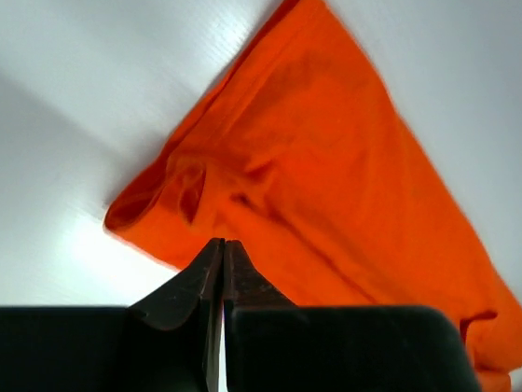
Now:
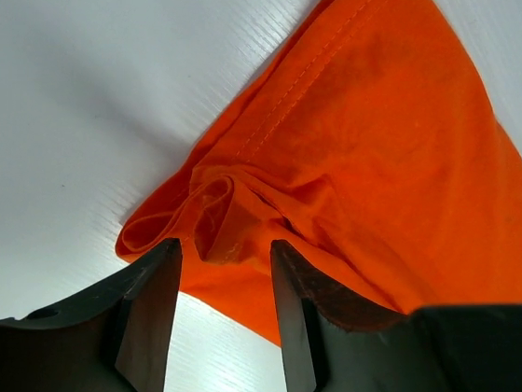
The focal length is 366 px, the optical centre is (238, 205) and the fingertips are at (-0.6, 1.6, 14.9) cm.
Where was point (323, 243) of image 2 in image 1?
[273, 214]
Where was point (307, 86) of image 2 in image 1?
[255, 91]
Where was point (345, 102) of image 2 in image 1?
[285, 103]
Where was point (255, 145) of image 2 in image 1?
[217, 138]
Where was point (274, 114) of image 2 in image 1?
[230, 114]
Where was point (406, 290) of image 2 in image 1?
[340, 252]
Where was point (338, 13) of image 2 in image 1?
[278, 36]
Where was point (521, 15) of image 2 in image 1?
[411, 38]
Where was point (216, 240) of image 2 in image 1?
[198, 211]
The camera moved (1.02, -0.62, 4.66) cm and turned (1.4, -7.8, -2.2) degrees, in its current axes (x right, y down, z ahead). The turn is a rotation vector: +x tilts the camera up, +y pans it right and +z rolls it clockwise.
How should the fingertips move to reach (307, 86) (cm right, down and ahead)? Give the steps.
In image 1: (255, 91)
Lens distortion: small
With the camera's turn undone = (255, 91) rotated by (-1.4, 7.8, 2.2) degrees = (310, 101)
Disparity in y = 101 - 86 = 15 px
Pixels from centre = 101 - 205 = -104 px
Depth = (focal length * move down - pixels from centre * move ahead) / disparity = (366 * (-0.62) - (-104) * 4.66) / 15 = (-226.92 - (-484.64)) / 15 = 257.72 / 15 = 17.2 cm
Right of the camera = (x - centre x) * depth / focal length = (307 - 238) * 17.2 / 366 = 3.2 cm
Down from the camera = (y - centre y) * depth / focal length = (86 - 205) * 17.2 / 366 = -5.6 cm
From the fingertips = (right, down, depth) - fingertips = (3.2, -5.6, 17.2) - (-0.6, 1.6, 14.9) = (3.8, -7.2, 2.3) cm
Between the fingers? no
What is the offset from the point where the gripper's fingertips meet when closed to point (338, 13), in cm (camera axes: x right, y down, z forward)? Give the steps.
In image 1: (278, 36)
Lens distortion: small
With the camera's turn undone = (278, 36) rotated by (-1.4, 7.8, 2.2) degrees = (335, 45)
Disparity in y = 45 - 13 = 32 px
Pixels from centre = 45 - 205 = -160 px
Depth = (focal length * move down - pixels from centre * move ahead) / disparity = (366 * (-0.62) - (-160) * 4.66) / 32 = (-226.92 - (-745.6)) / 32 = 518.68 / 32 = 16.2 cm
Right of the camera = (x - centre x) * depth / focal length = (338 - 238) * 16.2 / 366 = 4.4 cm
Down from the camera = (y - centre y) * depth / focal length = (13 - 205) * 16.2 / 366 = -8.5 cm
From the fingertips = (right, down, depth) - fingertips = (4.4, -8.5, 16.2) - (-0.6, 1.6, 14.9) = (5.0, -10.1, 1.3) cm
Between the fingers? no
